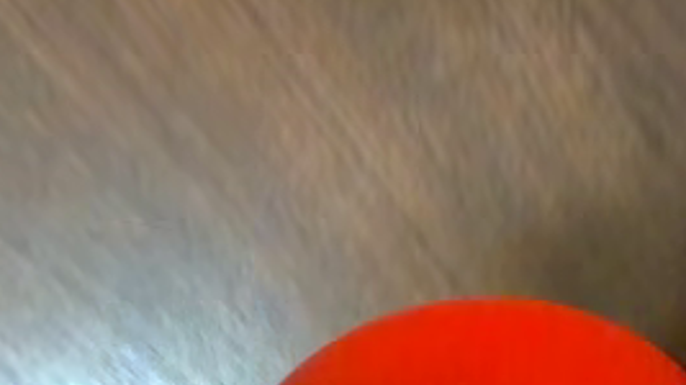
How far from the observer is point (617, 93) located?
21.5 cm

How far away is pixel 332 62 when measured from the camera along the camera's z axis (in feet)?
0.612

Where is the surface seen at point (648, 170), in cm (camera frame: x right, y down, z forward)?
(8.0, -0.6, 22.8)

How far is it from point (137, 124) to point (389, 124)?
59mm

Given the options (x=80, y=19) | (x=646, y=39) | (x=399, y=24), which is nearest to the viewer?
(x=80, y=19)

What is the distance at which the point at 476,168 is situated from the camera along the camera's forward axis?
0.211 metres

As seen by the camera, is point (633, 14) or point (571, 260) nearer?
point (633, 14)

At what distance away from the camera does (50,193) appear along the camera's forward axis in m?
0.178

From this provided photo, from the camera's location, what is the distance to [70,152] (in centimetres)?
17.6

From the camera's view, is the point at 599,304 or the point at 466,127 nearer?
the point at 466,127

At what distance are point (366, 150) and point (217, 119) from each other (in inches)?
1.46

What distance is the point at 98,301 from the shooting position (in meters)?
0.193

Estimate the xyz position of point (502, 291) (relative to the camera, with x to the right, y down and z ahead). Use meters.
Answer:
(0.042, 0.027, 0.230)

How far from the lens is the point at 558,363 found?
0.279ft

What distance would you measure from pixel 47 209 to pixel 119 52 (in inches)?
1.53

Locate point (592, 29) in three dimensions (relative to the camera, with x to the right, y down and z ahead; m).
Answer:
(0.059, -0.039, 0.205)

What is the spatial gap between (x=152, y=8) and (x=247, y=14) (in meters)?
0.020

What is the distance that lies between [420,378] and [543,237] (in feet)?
0.496

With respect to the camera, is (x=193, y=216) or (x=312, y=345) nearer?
(x=193, y=216)

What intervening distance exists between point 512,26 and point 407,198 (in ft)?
0.156

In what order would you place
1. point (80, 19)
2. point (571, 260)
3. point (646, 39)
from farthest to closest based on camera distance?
1. point (571, 260)
2. point (646, 39)
3. point (80, 19)

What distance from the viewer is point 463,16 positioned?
19.2cm

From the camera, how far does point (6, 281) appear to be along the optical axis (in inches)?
7.23
